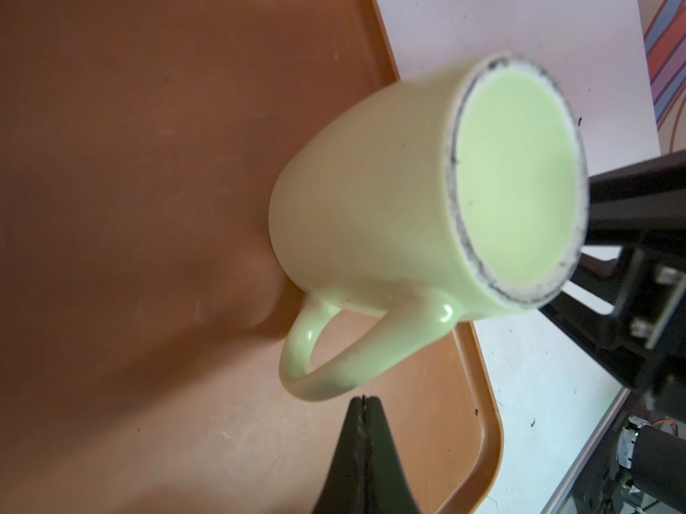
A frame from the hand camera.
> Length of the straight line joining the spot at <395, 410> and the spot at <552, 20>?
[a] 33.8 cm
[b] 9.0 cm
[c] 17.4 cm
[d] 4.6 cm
[a] 33.8 cm
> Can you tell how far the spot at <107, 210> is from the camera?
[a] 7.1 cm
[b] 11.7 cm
[b] 11.7 cm
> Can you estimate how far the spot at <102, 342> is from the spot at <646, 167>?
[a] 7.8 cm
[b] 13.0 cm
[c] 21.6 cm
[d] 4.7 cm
[c] 21.6 cm
